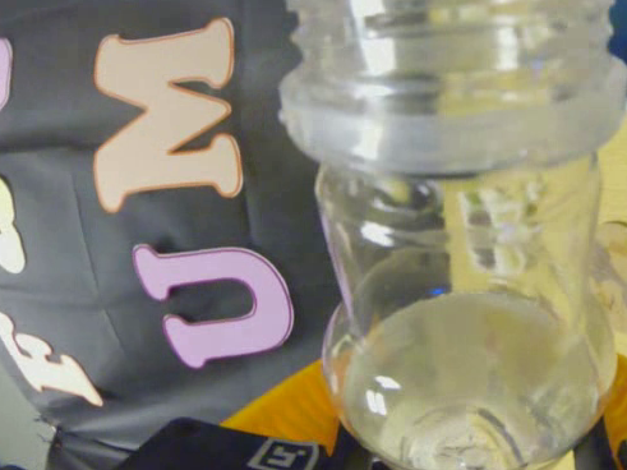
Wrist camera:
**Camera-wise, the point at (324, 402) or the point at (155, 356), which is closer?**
the point at (324, 402)

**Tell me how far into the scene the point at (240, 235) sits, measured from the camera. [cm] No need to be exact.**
80 centimeters

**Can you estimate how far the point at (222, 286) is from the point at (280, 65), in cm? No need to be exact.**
49 centimeters

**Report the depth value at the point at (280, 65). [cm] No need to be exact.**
71 centimeters

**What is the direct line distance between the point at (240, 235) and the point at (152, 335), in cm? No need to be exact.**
35 centimeters

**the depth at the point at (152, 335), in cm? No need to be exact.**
86 centimeters

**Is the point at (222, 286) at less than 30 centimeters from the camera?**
no

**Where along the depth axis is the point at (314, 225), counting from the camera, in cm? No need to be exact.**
78 centimeters

